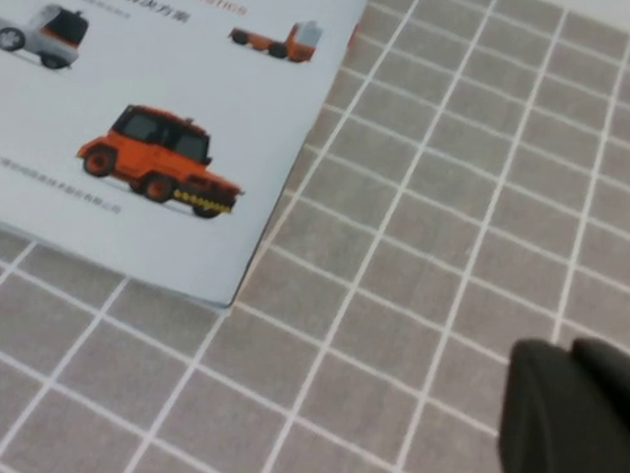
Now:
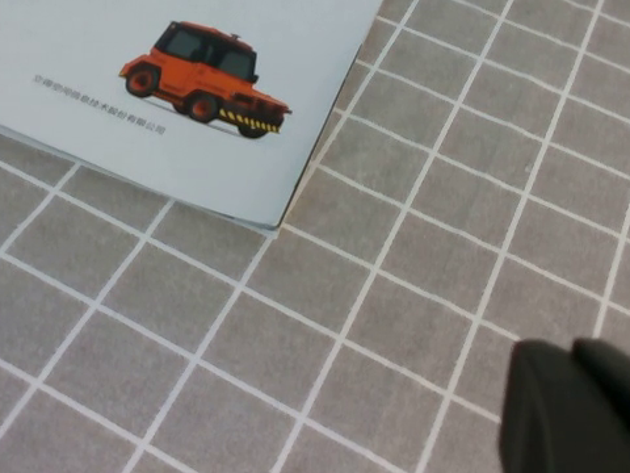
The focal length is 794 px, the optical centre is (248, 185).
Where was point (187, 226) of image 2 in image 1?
[141, 304]
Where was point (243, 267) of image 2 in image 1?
[196, 344]
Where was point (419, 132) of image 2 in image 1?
[365, 214]
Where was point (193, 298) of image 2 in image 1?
[147, 376]
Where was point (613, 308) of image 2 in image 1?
hidden
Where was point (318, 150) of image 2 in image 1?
[269, 230]
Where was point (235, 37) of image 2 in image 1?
[189, 121]
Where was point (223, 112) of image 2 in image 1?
[178, 192]
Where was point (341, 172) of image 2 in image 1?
[292, 252]
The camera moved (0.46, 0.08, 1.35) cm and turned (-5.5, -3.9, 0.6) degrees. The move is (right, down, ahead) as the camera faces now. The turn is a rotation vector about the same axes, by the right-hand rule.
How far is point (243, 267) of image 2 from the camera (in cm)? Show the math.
Same point in image 1: (196, 344)
Lens distortion: small
With the camera's turn undone = (196, 344) rotated by (5.5, 3.9, -0.6) degrees = (252, 266)
Disparity in x = 252 - 243 = 9 px, too small to triangulate
Depth: about 35.7 cm
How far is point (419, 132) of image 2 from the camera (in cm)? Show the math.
Same point in image 1: (365, 214)
Lens distortion: small
With the camera's turn undone = (365, 214) rotated by (5.5, 3.9, -0.6) degrees = (421, 136)
Disparity in y = 136 - 132 = 4 px, too small to triangulate
Depth: about 41.4 cm
